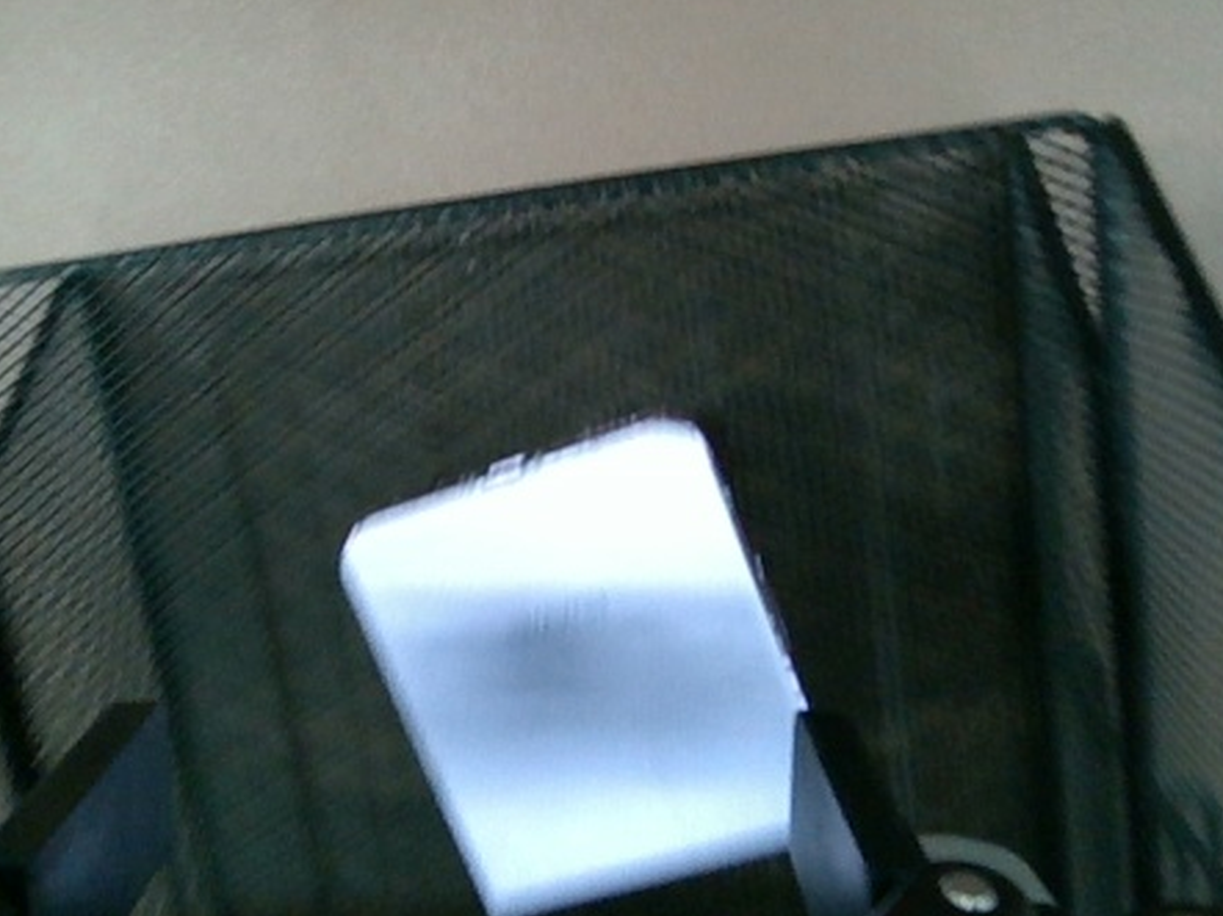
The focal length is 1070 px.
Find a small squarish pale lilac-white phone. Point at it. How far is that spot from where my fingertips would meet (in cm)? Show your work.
Where the fingertips would meet: at (489, 737), depth ≈ 16.4 cm
Small squarish pale lilac-white phone: at (568, 679), depth ≈ 22.1 cm
Forward = object depth - fingertip depth = 22.1 - 16.4 = 5.7 cm
Right of the fingertips ≈ 1.2 cm
Down from the fingertips ≈ 0.9 cm
Total distance = sqrt(forward^2 + right^2 + down^2) = sqrt(5.7^2 + 1.2^2 + 0.9^2) = 5.9 cm
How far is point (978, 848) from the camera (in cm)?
27.2
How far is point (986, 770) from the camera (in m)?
0.280
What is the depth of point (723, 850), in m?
0.226
